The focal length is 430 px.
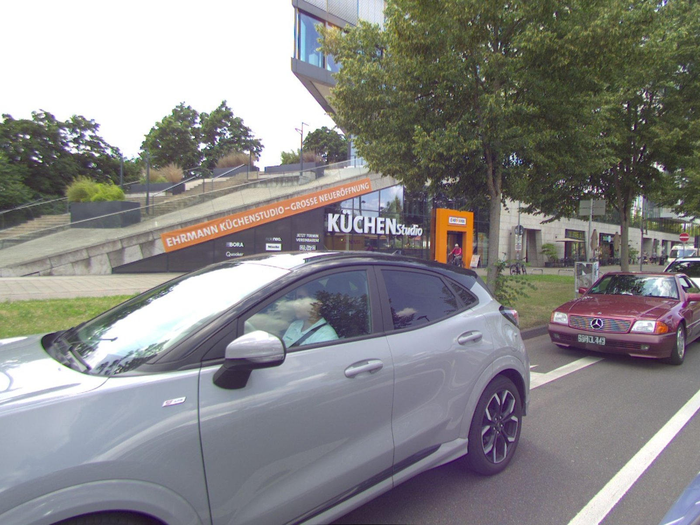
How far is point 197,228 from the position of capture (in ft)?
64.2

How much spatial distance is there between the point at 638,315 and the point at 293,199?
18.2 meters

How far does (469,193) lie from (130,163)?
4348 cm

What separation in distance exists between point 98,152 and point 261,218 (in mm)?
31205

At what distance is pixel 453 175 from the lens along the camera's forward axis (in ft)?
35.6

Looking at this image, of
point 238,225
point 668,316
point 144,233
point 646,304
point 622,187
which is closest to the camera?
point 668,316

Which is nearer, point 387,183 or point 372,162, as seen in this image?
point 372,162

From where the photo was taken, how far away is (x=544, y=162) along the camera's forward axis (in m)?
10.5

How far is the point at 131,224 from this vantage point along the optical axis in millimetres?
20402

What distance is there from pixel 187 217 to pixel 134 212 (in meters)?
2.55

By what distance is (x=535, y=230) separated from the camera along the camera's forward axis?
4144 centimetres

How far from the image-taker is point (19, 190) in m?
34.9

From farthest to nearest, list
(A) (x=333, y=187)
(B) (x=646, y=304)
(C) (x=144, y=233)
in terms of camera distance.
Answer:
(A) (x=333, y=187), (C) (x=144, y=233), (B) (x=646, y=304)

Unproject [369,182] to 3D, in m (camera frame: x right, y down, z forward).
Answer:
(1.14, -4.53, 25.37)

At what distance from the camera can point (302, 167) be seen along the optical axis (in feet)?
87.5

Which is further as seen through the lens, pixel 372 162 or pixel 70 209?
pixel 70 209

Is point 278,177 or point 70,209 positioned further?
point 278,177

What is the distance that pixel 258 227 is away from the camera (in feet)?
70.0

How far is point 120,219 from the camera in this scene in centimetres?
2012

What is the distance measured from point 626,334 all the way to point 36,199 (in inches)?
1733

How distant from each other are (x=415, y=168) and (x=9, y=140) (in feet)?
149

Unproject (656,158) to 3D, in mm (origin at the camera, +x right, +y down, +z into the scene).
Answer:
(10897, -3573, 15022)

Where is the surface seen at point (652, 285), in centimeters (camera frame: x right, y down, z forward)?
(603, 44, 847)
